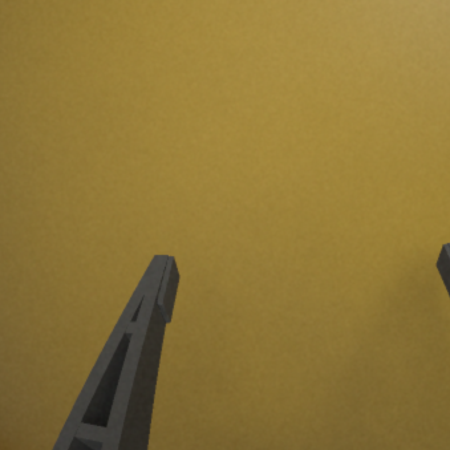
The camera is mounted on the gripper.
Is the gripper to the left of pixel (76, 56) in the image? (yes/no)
no

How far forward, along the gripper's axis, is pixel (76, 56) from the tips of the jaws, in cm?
about 8.9 cm

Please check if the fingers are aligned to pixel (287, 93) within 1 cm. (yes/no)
no

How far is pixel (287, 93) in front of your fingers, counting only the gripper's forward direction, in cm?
about 4.8 cm

